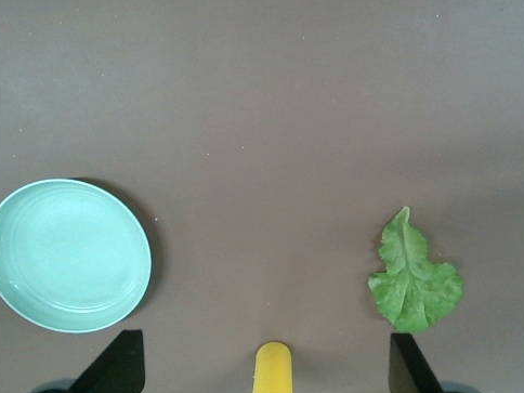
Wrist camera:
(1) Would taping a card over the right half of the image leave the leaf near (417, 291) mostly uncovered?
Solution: no
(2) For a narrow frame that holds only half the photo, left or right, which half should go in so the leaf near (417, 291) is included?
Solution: right
